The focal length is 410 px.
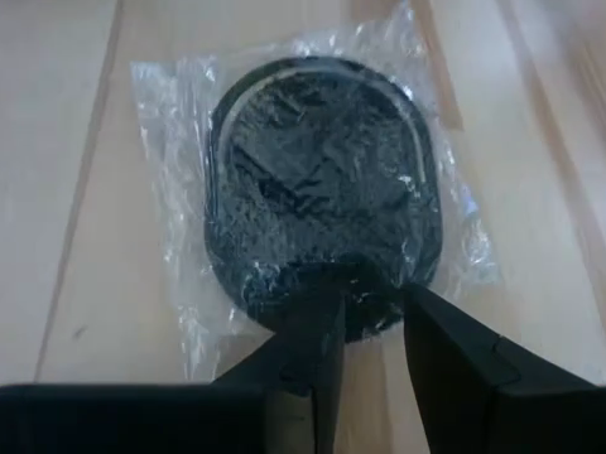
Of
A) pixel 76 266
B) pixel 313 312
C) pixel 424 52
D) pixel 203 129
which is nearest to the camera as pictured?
pixel 313 312

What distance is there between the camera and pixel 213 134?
0.138m

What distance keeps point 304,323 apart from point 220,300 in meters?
0.045

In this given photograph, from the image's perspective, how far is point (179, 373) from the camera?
0.357 ft

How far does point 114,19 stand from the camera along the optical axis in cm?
16.3

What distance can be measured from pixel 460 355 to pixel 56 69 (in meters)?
0.159

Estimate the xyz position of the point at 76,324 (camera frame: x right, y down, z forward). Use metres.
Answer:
(-0.059, 0.026, 0.113)

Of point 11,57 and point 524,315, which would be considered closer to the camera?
point 524,315

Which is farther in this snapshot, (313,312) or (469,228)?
(469,228)

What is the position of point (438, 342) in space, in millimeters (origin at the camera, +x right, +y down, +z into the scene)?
(26, 22, 76)

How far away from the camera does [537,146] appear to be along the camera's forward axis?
15.5 cm

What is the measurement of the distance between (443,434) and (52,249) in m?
0.113

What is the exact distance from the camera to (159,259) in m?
0.122

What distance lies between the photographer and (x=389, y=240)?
12.2 cm

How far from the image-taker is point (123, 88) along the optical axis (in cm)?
14.9

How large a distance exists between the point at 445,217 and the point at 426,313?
61 millimetres

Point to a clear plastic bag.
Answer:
(320,177)

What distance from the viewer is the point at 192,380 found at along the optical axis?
0.355 ft
